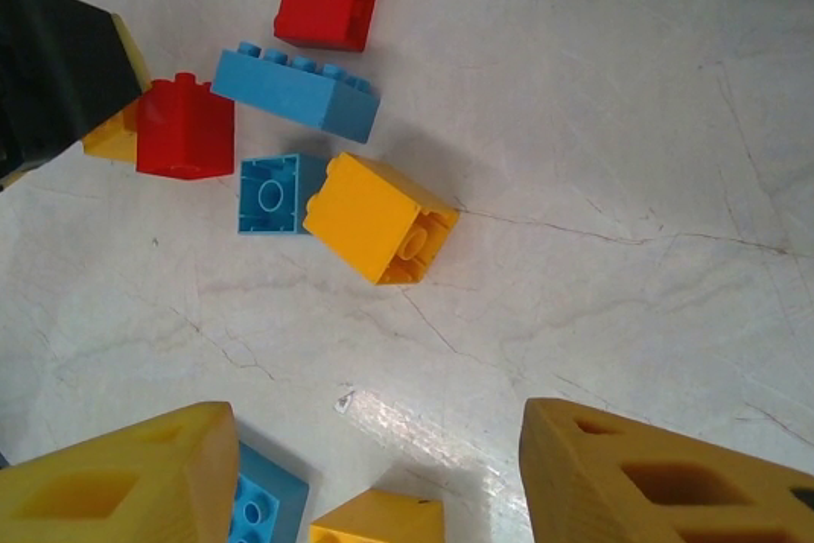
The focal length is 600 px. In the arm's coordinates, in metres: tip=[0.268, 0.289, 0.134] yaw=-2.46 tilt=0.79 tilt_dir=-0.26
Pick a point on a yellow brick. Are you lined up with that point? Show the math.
Yellow brick: at (368, 213)
Going straight down, the gripper lands at: (566, 363)
Gap right in the picture ≈ -0.056 m
Gap up in the picture ≈ 0.050 m
Picture right, in the arm's axes = (cos(yaw), sin(yaw)) = (cos(-2.46), sin(-2.46)) = (-0.777, -0.630)
Picture up, in the arm's axes = (-sin(yaw), cos(yaw)) = (0.630, -0.777)
Move = gap right * picture right + gap up * picture up = -0.056 * (-0.777, -0.630) + 0.050 * (0.630, -0.777) = (0.075, -0.004) m
Target = tip + move = (0.268, 0.289) + (0.075, -0.004) = (0.343, 0.285) m
Length of the move = sqrt(0.075^2 + (-0.004)^2) = 0.075 m
Lined up (within 0.02 m)? 0.075 >= 0.02, so no
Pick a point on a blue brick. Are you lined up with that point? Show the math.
Blue brick: at (324, 99)
Going straight down, the gripper lands at: (566, 363)
Gap right in the picture ≈ -0.073 m
Gap up in the picture ≈ 0.094 m
Picture right, in the arm's axes = (cos(yaw), sin(yaw)) = (cos(-2.46), sin(-2.46)) = (-0.777, -0.630)
Picture up, in the arm's axes = (-sin(yaw), cos(yaw)) = (0.630, -0.777)
Move = gap right * picture right + gap up * picture up = -0.073 * (-0.777, -0.630) + 0.094 * (0.630, -0.777) = (0.116, -0.027) m
Target = tip + move = (0.268, 0.289) + (0.116, -0.027) = (0.384, 0.262) m
Length of the move = sqrt(0.116^2 + (-0.027)^2) = 0.119 m
Lined up (within 0.02 m)? 0.119 >= 0.02, so no
